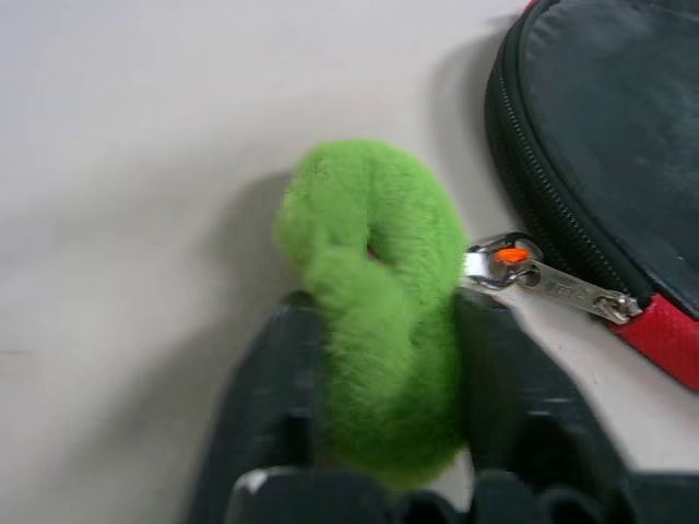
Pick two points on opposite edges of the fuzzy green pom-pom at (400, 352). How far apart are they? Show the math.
True size ~ 8.0 cm
Edges: (345, 142), (433, 474)
Size in pixels = sqrt((433 - 345)**2 + (474 - 142)**2) = 343 px
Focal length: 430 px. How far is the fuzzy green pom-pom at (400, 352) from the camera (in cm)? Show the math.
Depth = focal length * true size / size in pixels = 430 * 8.0 / 343 = 10.0 cm
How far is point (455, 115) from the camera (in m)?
0.148
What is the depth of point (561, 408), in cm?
6.8
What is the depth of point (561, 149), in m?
0.127
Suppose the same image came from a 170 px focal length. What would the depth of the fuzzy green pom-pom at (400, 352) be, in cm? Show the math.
Depth = focal length * true size / size in pixels = 170 * 8.0 / 343 = 4.0 cm
